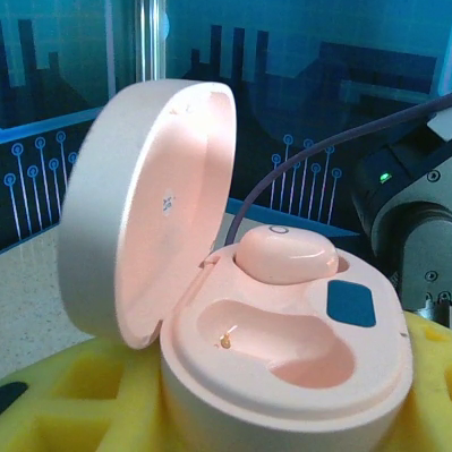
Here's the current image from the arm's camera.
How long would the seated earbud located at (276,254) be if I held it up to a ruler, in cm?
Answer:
approx. 2.0 cm
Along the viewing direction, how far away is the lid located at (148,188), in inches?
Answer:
approx. 2.8 in
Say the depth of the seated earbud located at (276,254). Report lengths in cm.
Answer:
approx. 8.1 cm
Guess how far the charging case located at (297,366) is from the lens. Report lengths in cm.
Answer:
approx. 6.3 cm
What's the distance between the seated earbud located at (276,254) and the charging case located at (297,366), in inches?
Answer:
approx. 0.9 in
